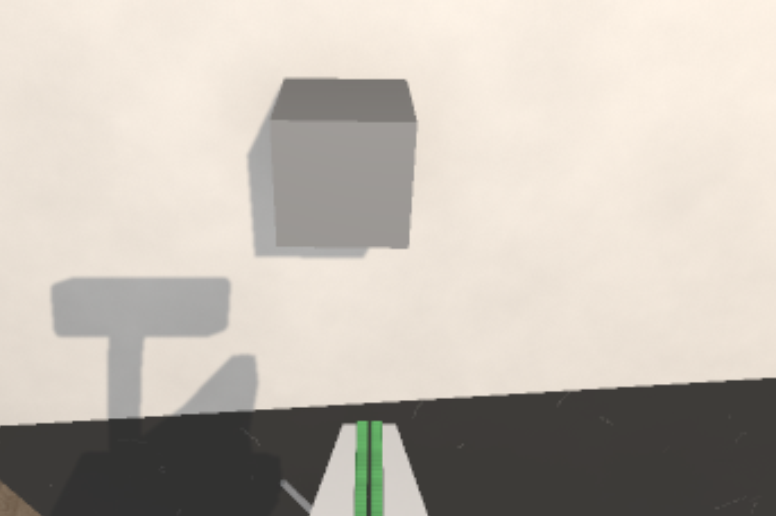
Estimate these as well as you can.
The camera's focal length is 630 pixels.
Does the TCP fall short of the hex key after 0.096m along its heading?
A) No
B) Yes
B

In 3D, how far are the fingertips from the cube @ (x=342, y=164)?
A) 0.115m
B) 0.431m
C) 0.223m
A

how far the surface at (x=245, y=401) from gripper fingers
A) 0.464m
B) 1.862m
C) 0.232m
D) 0.930m
C

From the wrist cam's point of view, where is the hex key relative to the gripper's aim, horizontally and vertically?
A) 0.042m to the right, 0.227m down
B) 0.042m to the left, 0.227m down
C) 0.042m to the left, 0.227m up
D) 0.042m to the right, 0.227m up
B

Moving forward 0.074m along where it's aimed, does the hand stay short of the surface at (x=598, y=381)?
A) Yes
B) No
A

